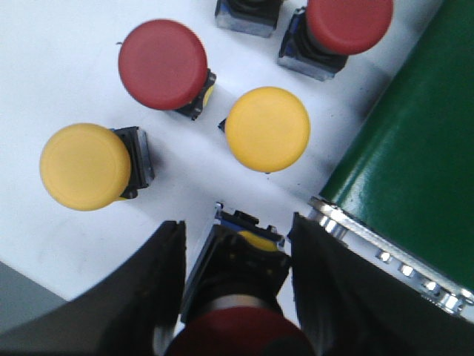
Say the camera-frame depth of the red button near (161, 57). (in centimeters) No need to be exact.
16 cm.
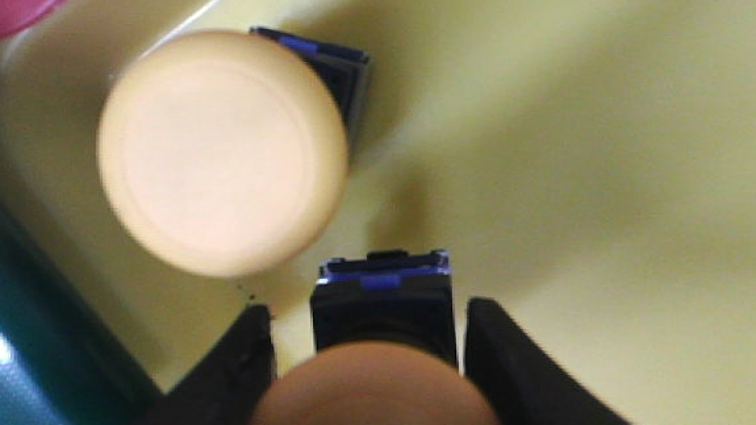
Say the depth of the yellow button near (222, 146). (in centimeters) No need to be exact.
10 cm.
